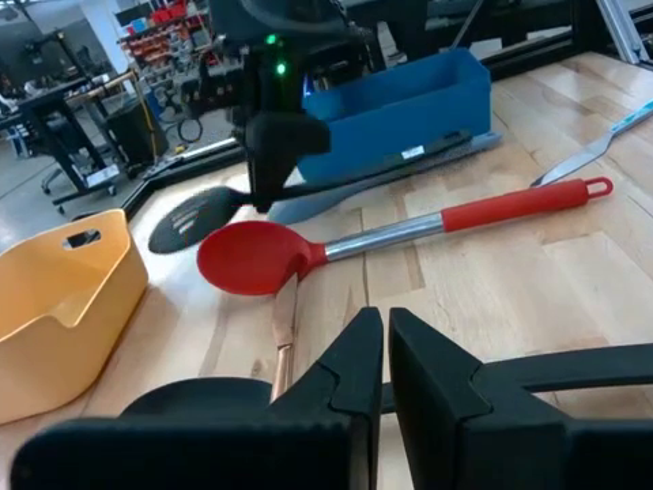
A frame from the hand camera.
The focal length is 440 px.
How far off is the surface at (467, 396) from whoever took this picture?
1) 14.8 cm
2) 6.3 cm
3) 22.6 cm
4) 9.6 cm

2

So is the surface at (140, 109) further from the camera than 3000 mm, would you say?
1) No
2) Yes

2

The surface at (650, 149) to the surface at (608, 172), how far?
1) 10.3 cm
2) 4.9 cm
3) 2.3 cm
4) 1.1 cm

2

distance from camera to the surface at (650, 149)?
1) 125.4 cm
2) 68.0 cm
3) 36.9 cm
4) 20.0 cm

3

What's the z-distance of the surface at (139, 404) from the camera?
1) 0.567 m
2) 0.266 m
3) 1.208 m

2

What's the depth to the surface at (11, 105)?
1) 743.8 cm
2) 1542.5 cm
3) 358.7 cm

3

